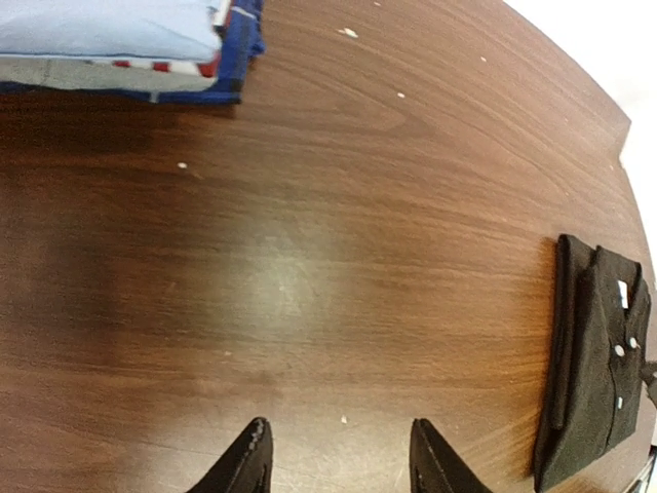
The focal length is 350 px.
(1) For this image, determine the depth of the light blue shirt at (104, 25). Answer in cm. A rough figure will do.
Solution: Roughly 6 centimetres from the viewpoint.
(2) From this vantage point, how far off is the point at (612, 163)? Answer in cm. A rough figure will do.
Solution: About 37 centimetres from the camera.
(3) Does the camera see the point at (274, 218) at a greater distance than the point at (374, 20)?
Solution: No.
(4) Distance of the point at (104, 283) from the lens? Answer in cm. A rough figure will do.
Solution: Roughly 13 centimetres.
(5) Q: distance between the point at (612, 163) and the light blue shirt at (104, 25)? Answer in cm. A rough figure will do.
Solution: My estimate is 55 centimetres.
(6) Estimate how far from the lens the point at (307, 121) is. Answer in cm. A rough figure will do.
Solution: Somewhere near 18 centimetres.
(7) At what distance from the camera does the point at (383, 444) appear? Answer in cm. A rough figure will do.
Solution: Depth: 18 centimetres.
(8) What's the depth of the point at (252, 99) in this frame? Answer in cm. A rough figure will do.
Solution: It's roughly 17 centimetres from the lens.
